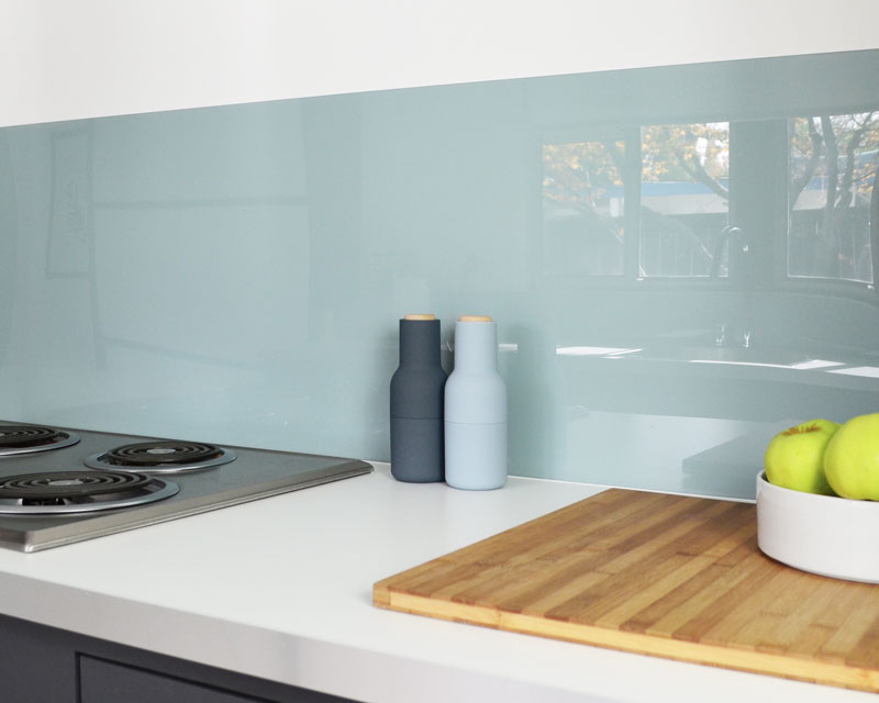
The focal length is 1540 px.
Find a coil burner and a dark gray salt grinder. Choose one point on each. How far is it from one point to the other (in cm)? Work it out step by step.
Coil burner: pixel (162, 457), depth ≈ 193.9 cm
Dark gray salt grinder: pixel (418, 405), depth ≈ 187.3 cm
Offset across the image ≈ 33.0 cm
Depth offset = 193.9 − 187.3 = 6.6 cm
Total distance = √(offset across the image² + depth offset²) = √(33.0² + 6.6²) = 33.7 cm
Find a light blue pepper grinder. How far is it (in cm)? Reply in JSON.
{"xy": [475, 408], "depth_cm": 180.9}
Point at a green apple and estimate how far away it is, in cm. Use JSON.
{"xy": [801, 457], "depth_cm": 147.0}
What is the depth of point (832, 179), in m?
1.695
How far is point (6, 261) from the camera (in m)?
2.424
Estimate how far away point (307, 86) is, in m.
2.040
